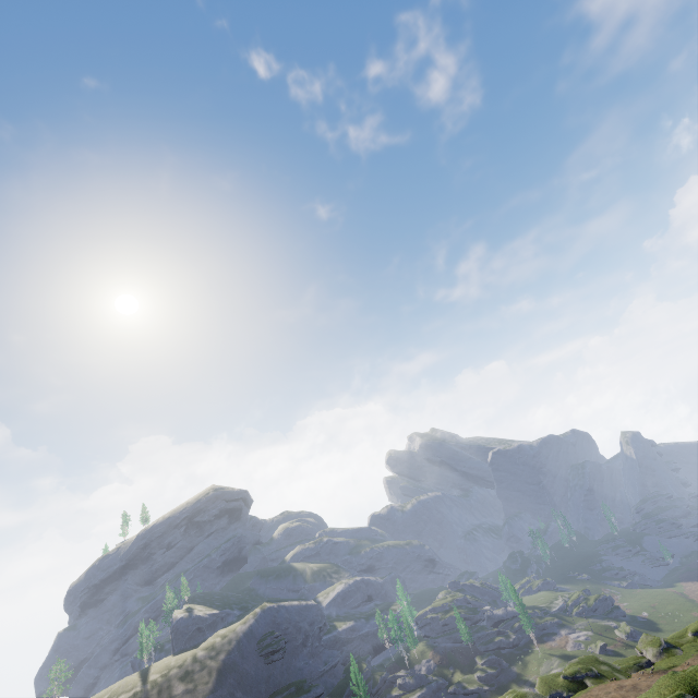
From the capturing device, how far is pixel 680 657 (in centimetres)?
4359

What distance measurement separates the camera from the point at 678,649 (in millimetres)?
44938

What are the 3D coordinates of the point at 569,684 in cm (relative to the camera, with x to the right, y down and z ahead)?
(2650, 4024, 4188)

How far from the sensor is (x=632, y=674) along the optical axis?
140 ft

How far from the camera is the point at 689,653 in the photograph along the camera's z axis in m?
43.6

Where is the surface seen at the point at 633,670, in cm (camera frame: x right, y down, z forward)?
(3521, 3980, 4325)

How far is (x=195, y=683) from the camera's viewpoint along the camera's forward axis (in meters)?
75.8

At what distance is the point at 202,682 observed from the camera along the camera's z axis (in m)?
76.1

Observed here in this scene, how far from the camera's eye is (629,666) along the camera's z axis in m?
43.7

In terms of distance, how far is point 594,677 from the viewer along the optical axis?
42000 mm

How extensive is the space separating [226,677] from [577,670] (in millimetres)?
73905

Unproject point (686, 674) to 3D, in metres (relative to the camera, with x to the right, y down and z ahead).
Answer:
(22.68, 21.88, 23.45)

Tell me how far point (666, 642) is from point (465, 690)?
174 feet

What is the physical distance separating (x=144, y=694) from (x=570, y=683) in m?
83.6

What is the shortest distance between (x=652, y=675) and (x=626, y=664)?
403cm

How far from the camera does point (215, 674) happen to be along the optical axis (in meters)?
77.8

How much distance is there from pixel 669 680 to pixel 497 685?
78.6 metres
